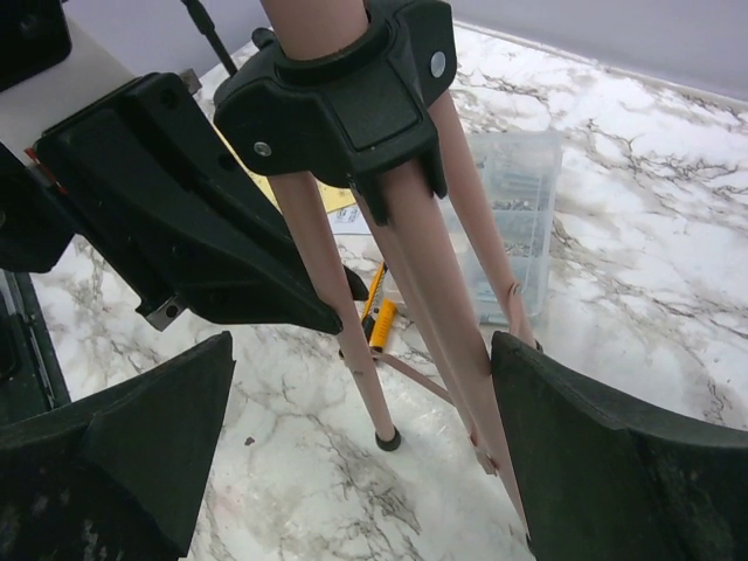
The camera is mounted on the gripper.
How far are the gripper fingertips from the knife at pixel <380, 321>? A rough figure will do. Tell me briefly. The separation between the fingertips and the knife at pixel <380, 321> measures 272 mm.
